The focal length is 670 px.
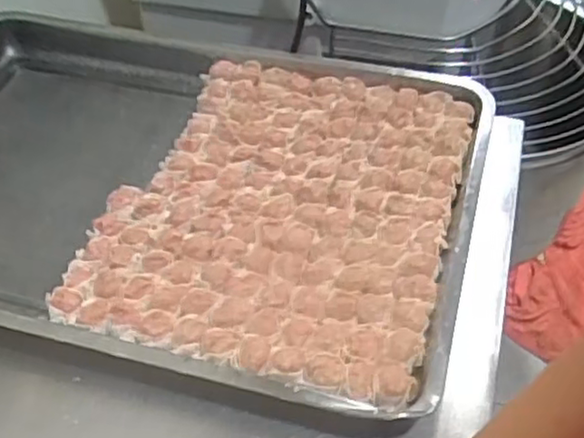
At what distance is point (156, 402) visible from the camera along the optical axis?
523 mm

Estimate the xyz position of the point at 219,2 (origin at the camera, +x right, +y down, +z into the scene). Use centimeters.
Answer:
(-9.9, -29.0, 94.2)

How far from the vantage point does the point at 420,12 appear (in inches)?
35.20

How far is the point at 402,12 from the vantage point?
0.89 metres

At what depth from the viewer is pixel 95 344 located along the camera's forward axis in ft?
1.66

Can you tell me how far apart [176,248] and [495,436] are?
0.32 metres

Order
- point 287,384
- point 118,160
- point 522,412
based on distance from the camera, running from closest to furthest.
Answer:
1. point 522,412
2. point 287,384
3. point 118,160

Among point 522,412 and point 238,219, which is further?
point 238,219

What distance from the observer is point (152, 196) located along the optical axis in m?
0.62

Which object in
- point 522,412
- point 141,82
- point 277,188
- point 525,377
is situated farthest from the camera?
point 525,377

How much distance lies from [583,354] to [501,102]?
1.917 ft

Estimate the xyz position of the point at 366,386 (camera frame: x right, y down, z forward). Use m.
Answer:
(0.055, 0.124, 0.486)

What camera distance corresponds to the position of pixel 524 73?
35.17 inches

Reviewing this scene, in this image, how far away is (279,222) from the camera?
1.950 ft

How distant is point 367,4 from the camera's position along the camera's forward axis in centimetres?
87.0

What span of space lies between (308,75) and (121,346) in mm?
356

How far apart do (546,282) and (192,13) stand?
1.00 metres

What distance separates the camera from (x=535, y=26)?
0.91 metres

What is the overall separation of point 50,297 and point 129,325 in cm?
7.3

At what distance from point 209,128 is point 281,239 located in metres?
0.16

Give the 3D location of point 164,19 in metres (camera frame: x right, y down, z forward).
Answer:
(-0.180, -0.278, 0.980)

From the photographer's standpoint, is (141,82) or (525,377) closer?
(141,82)

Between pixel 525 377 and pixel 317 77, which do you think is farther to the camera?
pixel 525 377
